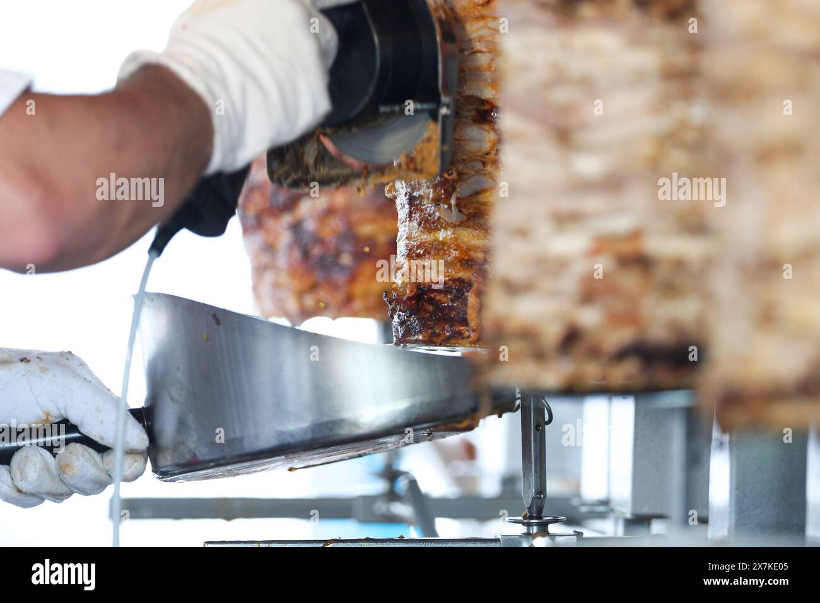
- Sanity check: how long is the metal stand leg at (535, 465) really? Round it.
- approximately 12 centimetres
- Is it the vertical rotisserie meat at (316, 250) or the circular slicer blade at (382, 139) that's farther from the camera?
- the vertical rotisserie meat
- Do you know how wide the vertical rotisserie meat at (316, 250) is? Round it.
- approximately 23 centimetres
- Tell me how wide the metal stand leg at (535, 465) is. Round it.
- approximately 2 centimetres
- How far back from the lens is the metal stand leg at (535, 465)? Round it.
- approximately 103 centimetres
